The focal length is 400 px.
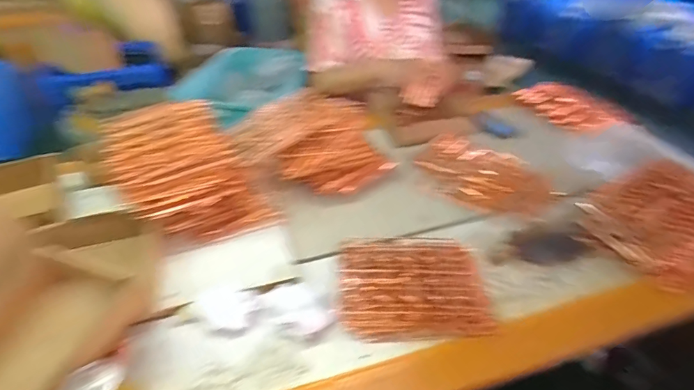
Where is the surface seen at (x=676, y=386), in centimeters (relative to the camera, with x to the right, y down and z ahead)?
(94.0, 54.7, 114.2)

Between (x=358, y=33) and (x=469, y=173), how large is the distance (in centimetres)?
56.5

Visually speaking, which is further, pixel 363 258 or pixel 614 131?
pixel 614 131

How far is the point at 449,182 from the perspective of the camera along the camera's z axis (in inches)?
33.70

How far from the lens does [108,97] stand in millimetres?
1942

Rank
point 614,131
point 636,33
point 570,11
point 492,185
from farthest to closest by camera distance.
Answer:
1. point 570,11
2. point 636,33
3. point 614,131
4. point 492,185

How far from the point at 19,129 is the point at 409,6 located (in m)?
2.192

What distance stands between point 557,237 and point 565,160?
0.416 meters

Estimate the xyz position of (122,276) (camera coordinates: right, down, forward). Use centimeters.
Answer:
(-31.6, 11.5, 56.4)

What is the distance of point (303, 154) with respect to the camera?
812 millimetres

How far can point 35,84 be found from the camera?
2.099m

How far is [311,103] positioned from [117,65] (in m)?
1.537

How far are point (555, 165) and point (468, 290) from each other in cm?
64.9

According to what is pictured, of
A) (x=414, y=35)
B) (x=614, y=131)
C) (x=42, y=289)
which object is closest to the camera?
(x=42, y=289)

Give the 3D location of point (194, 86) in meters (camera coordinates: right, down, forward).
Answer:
(-0.784, -0.562, 2.066)

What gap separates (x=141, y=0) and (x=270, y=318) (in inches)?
88.14

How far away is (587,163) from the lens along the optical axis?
1.040m

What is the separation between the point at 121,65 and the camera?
1981 millimetres

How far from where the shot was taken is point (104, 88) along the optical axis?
193.6 centimetres

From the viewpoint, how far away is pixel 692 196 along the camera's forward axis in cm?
68.1

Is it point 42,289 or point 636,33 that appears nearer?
point 42,289

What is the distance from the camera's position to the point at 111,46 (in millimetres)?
1951

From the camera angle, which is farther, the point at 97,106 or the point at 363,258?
the point at 97,106
